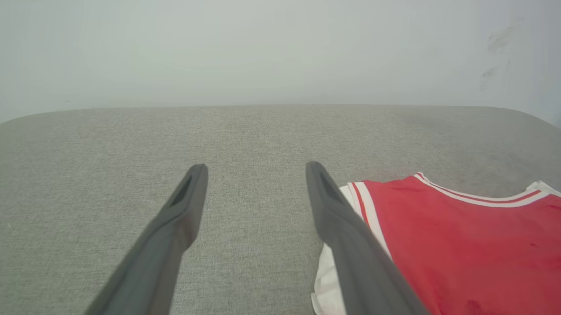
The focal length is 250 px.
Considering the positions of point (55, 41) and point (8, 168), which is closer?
point (8, 168)

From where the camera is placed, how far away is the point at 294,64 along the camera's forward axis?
1.951 ft

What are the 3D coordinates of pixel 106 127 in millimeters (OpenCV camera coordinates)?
(-266, -46, 360)

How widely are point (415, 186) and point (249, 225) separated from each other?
7.58 inches

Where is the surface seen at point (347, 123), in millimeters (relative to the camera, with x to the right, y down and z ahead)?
(109, -56, 414)

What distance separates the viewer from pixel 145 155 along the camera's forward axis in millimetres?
303

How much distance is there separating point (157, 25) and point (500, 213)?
64.2cm

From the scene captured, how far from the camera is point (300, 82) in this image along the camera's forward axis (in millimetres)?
626

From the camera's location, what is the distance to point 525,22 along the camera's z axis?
626 millimetres

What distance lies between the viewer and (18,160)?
0.28m

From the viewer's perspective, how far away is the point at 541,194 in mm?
299

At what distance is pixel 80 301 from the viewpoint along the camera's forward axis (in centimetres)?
17.5

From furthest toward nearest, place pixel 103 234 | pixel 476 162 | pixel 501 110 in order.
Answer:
1. pixel 501 110
2. pixel 476 162
3. pixel 103 234

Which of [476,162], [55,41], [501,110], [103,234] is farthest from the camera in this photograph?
[501,110]

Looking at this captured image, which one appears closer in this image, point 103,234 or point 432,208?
point 103,234

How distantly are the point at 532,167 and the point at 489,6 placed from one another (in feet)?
1.52

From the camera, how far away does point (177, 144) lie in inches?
12.89

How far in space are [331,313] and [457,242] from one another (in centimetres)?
14.2

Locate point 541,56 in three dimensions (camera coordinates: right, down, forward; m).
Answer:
(0.749, -0.291, 0.695)

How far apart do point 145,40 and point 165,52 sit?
4.4cm

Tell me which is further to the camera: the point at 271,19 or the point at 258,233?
the point at 271,19

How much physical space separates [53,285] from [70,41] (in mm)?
530

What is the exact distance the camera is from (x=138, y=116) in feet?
1.30
